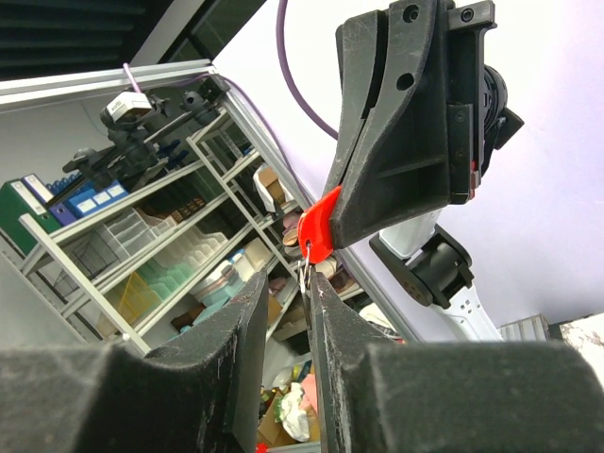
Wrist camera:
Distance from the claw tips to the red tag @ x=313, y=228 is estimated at 2.3 cm.
